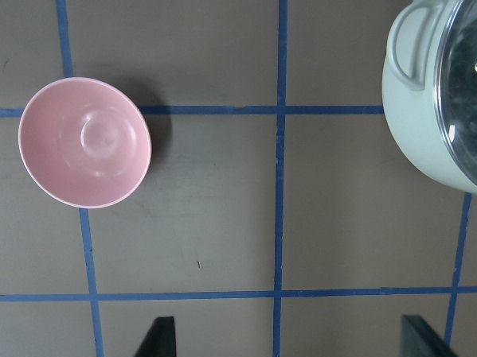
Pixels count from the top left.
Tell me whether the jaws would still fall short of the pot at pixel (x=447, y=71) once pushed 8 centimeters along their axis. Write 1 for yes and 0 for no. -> 1
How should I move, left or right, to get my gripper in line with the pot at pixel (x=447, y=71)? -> right
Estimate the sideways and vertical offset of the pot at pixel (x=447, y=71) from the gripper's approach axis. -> 14.5 centimeters to the right, 14.1 centimeters up
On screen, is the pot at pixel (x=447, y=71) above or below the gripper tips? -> above
